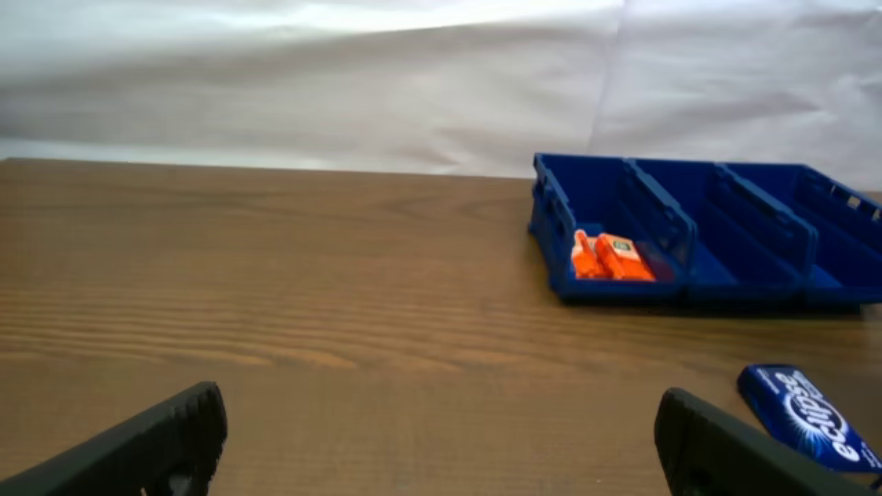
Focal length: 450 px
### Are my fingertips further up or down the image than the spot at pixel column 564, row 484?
In the image, the fingertips appear further up.

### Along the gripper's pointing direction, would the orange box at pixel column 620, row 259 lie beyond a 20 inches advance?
no

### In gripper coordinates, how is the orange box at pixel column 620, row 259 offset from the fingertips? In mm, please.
The hand-frame displacement from the fingertips to the orange box at pixel column 620, row 259 is 146 millimeters right, 106 millimeters down and 279 millimeters forward.

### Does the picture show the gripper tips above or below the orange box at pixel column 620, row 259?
The gripper tips appear below the orange box at pixel column 620, row 259 in the picture.

